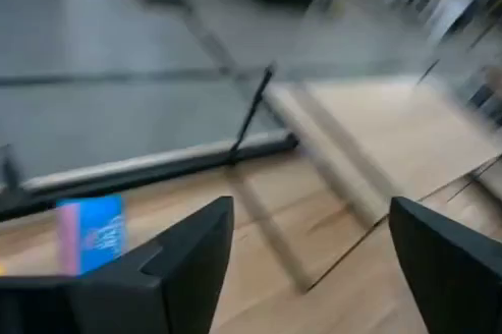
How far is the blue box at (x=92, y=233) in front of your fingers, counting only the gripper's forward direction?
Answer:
96mm or so.
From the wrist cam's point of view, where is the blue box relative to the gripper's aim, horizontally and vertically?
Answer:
144mm left and 72mm down should do it.
